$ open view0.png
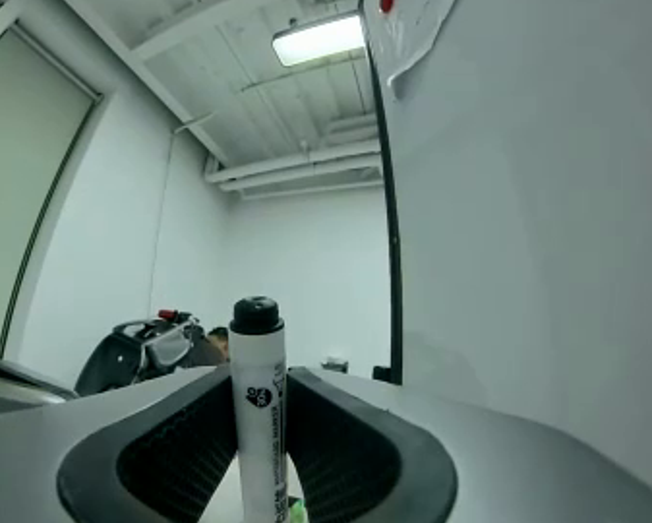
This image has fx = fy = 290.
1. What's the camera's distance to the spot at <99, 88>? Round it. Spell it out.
one hundred forty-three centimetres
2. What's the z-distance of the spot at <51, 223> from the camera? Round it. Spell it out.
one hundred sixteen centimetres
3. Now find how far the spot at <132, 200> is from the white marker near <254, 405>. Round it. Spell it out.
two hundred eleven centimetres
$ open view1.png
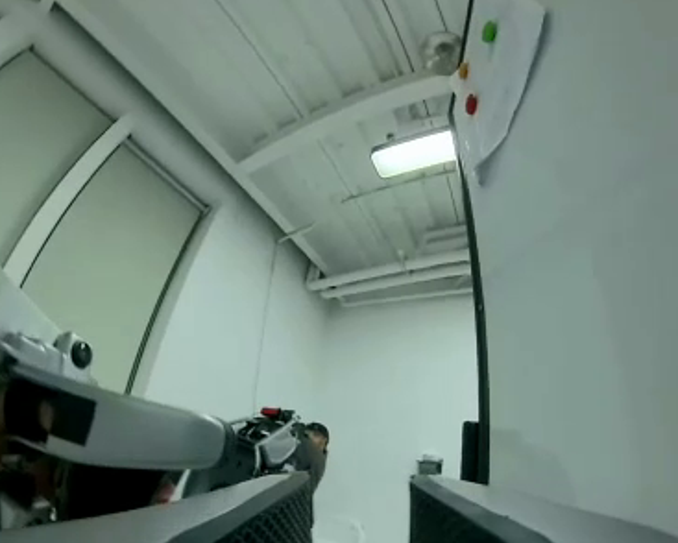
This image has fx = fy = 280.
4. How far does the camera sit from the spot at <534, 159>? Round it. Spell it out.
eighteen centimetres
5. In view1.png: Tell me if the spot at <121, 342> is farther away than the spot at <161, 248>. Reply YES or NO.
NO
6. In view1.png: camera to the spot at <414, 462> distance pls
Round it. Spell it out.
one hundred eighty-five centimetres
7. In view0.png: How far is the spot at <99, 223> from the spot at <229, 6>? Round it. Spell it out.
one hundred fifty-one centimetres
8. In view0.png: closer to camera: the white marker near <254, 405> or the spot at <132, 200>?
the white marker near <254, 405>
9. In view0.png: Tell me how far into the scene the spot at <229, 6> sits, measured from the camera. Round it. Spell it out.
one hundred seventeen centimetres
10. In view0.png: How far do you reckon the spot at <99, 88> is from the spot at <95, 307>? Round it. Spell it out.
one hundred fifty-three centimetres
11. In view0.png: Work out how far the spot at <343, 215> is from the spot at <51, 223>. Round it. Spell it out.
two hundred twenty-seven centimetres
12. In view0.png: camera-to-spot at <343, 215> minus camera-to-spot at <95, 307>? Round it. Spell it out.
one hundred twenty-eight centimetres
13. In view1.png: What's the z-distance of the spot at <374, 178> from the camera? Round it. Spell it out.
two hundred twenty-one centimetres
